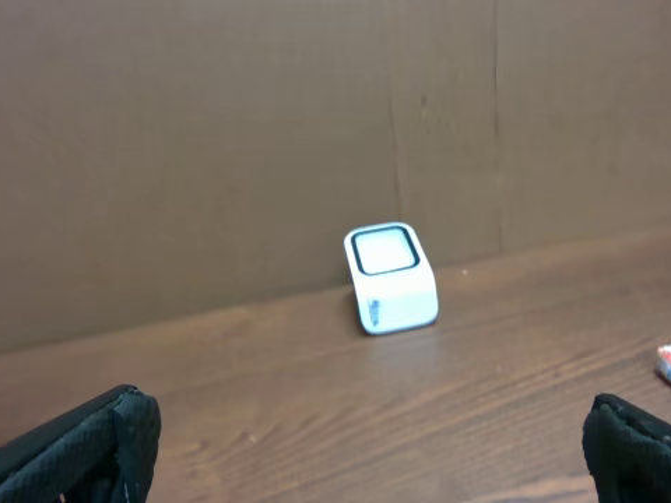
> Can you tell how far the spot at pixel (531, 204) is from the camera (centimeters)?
64.8 centimeters
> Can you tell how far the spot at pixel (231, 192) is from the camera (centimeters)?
60.5 centimeters
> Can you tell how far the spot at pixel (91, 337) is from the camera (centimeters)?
63.2 centimeters
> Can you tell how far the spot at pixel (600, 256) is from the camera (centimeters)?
59.6 centimeters
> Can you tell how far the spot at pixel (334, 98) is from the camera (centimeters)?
57.2 centimeters
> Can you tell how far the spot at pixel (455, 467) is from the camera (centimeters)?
33.0 centimeters
